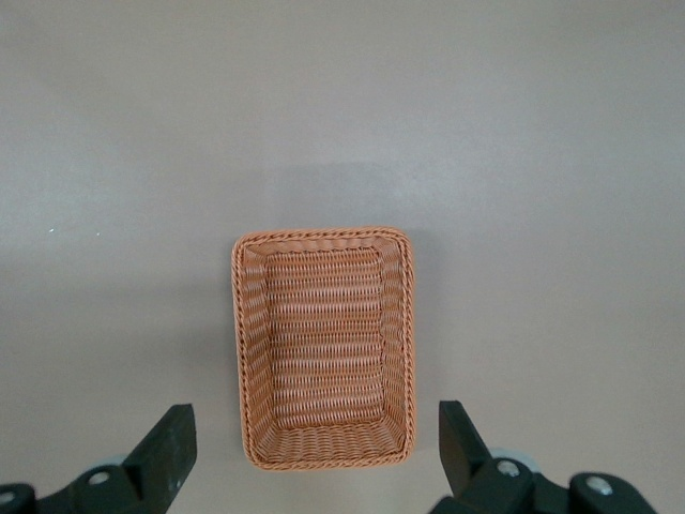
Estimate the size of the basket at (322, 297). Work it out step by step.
Real span ≈ 33.3 cm
Opposite edges: (320, 229), (331, 467)
Span in pixels = sqrt((331 - 320)^2 + (467 - 229)^2) = 238 px
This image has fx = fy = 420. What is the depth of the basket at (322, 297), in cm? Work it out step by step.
Distance from the camera = focal length * real span / span in pixels = 420 * 33.3 / 238 = 58.8 cm
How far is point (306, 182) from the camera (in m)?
0.607
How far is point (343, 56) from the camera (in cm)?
59.1
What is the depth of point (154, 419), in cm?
63.0
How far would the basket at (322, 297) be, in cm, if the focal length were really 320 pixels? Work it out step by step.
Distance from the camera = focal length * real span / span in pixels = 320 * 33.3 / 238 = 44.8 cm
